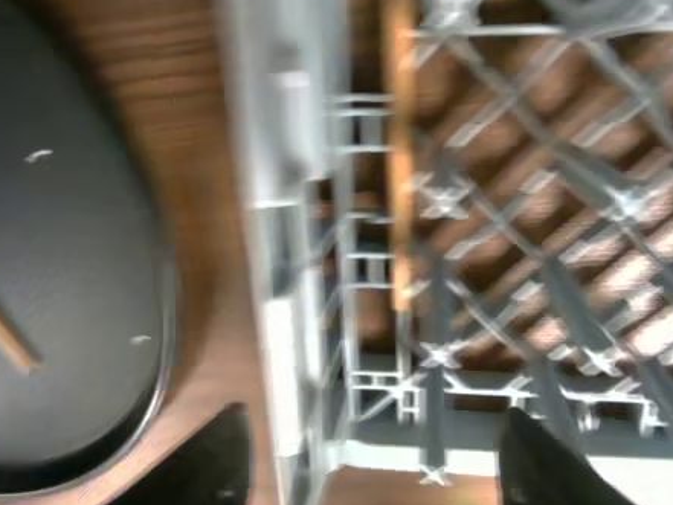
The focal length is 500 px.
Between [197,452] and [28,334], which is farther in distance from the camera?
[28,334]

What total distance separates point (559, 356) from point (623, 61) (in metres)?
0.14

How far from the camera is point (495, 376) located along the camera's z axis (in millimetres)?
264

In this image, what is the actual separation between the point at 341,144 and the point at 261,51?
87mm

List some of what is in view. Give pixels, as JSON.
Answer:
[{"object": "rack", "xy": [646, 176]}]

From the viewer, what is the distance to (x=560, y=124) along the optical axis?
8.63 inches

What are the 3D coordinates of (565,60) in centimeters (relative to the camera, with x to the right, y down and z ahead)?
(10.0, -8.4, 21.0)

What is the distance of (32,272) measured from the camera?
11.83 inches

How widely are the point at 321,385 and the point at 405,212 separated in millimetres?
85

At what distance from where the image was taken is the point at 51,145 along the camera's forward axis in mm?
268

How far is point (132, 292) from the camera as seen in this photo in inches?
11.52

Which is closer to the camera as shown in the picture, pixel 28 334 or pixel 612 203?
pixel 612 203

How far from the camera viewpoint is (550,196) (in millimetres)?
232

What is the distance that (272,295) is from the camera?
161 millimetres

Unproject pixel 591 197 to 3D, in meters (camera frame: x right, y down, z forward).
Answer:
(0.084, -0.018, 0.158)

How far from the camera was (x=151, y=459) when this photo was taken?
0.34 meters

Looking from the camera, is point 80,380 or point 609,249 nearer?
point 609,249

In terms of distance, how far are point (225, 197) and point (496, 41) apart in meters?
0.15
